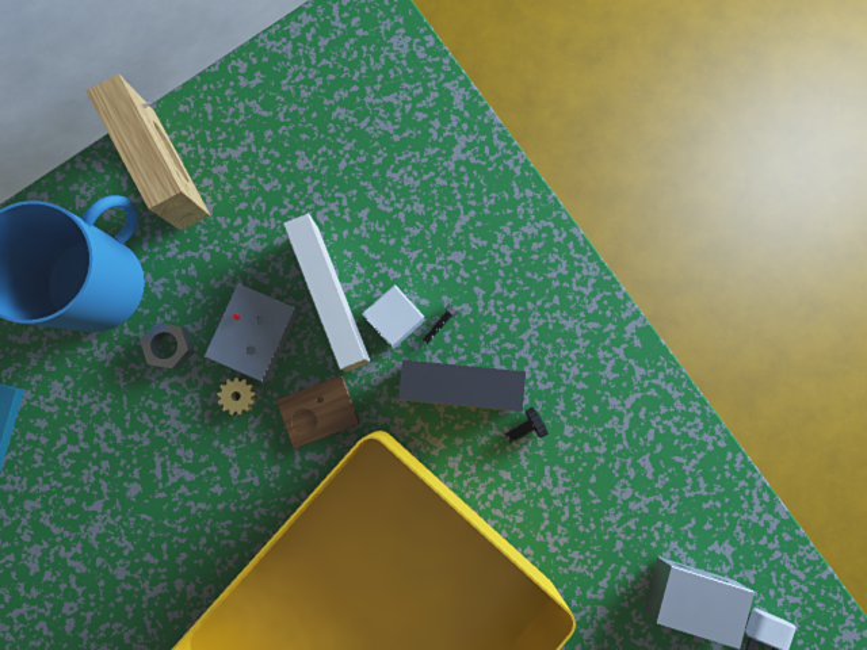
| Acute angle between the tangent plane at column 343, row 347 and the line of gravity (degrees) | 90 |
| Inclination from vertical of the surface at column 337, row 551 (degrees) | 90 |
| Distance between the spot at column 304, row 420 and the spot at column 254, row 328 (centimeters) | 9.5 |
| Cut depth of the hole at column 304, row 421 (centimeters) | 0.3 |
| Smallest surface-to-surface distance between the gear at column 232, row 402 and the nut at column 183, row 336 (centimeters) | 4.3 |
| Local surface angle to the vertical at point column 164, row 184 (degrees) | 90 |
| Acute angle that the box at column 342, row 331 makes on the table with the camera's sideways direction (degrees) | 68 |
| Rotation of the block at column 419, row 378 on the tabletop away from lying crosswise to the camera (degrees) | 5 |
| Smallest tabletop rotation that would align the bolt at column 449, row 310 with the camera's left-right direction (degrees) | 50 |
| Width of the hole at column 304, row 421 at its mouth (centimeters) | 2.4 |
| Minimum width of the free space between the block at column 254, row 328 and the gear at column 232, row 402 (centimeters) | 0.5 |
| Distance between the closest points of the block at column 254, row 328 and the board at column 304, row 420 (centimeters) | 1.9 |
